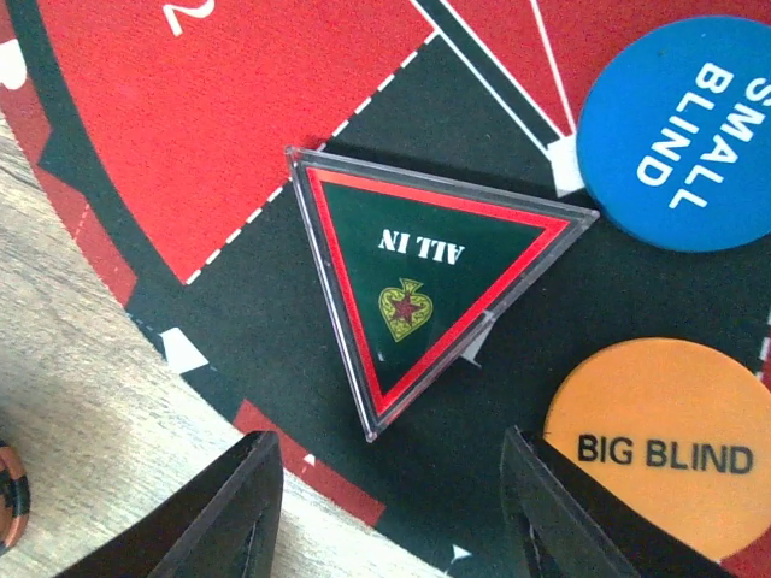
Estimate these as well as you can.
Prompt: Panning which way, right or left, would carry the orange BIG BLIND disc located at [663, 447] out of view before it ever reaches the centre?
Response: left

Prompt: Is the horizontal gap from the orange BIG BLIND disc located at [663, 447] to the right edge bigger than half the image width?
Response: no

